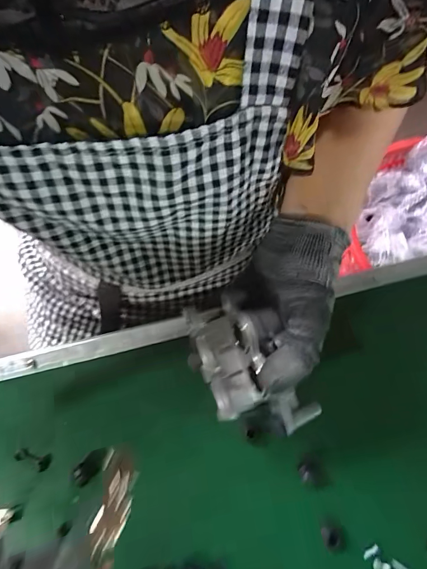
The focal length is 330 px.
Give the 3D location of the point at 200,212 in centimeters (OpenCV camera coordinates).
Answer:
(-0.9, -5.1, 23.4)

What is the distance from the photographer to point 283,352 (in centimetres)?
21.2

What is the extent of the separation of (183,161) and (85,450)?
0.267 meters

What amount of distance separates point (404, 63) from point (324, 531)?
34.8 centimetres

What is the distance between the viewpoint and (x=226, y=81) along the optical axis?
169 mm

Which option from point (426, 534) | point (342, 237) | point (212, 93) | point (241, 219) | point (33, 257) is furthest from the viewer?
point (33, 257)

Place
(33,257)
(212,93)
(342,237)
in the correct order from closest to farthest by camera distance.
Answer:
(212,93) → (342,237) → (33,257)

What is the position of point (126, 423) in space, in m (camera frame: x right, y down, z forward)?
(-0.083, 0.133, 0.330)

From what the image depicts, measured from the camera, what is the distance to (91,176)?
0.191 m

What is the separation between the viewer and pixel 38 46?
151mm

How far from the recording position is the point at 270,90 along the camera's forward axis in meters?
0.174

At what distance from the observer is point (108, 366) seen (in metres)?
0.340

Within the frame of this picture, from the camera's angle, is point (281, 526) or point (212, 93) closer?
point (212, 93)

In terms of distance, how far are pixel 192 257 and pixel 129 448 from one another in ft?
0.622

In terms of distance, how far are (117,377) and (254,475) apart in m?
0.165

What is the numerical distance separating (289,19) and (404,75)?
87mm

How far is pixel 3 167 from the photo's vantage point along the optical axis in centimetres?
17.5

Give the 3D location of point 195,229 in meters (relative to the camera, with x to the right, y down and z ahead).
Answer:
(-0.014, -0.042, 0.253)

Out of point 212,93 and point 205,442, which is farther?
point 205,442

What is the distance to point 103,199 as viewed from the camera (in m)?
0.208

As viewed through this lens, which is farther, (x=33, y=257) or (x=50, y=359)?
(x=33, y=257)

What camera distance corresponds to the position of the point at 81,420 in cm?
31.3

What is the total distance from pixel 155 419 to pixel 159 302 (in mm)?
121
